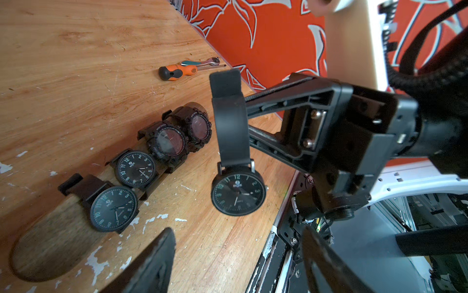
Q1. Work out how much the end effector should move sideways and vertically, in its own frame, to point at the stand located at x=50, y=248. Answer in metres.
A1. 0.152 metres to the left; 0.046 metres down

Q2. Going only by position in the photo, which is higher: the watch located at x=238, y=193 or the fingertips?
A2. The watch located at x=238, y=193

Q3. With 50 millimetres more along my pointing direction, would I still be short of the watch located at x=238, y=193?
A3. No

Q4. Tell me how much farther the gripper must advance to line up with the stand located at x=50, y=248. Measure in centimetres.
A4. 2.0 centimetres

